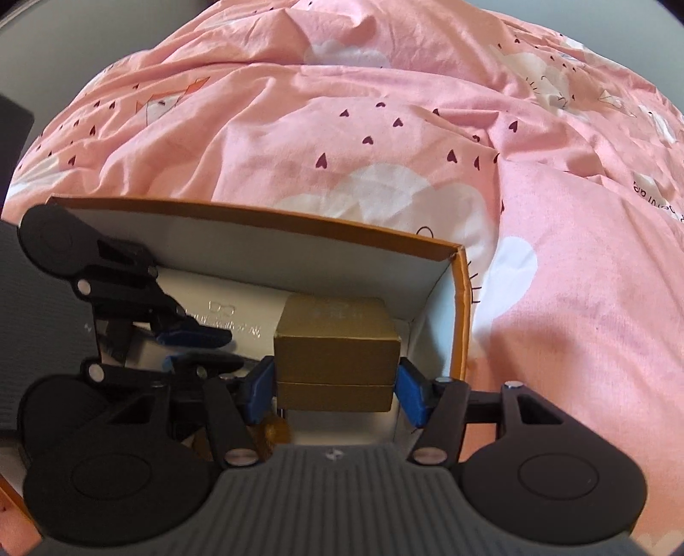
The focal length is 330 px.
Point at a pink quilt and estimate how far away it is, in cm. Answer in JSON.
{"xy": [452, 120], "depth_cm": 29.1}
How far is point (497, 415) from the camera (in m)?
0.08
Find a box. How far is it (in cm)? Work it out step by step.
Pixel: (338, 348)
Endpoints: (274, 351), (399, 356)
Size in the image = sqrt((399 - 274)**2 + (356 - 351)**2) = 125 px
True size ~ 4.8 cm
Distance from the camera = focal length * true size / size in the image = 330 * 4.8 / 125 = 12.7 cm
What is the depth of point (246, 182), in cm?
24.6
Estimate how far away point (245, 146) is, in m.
0.25
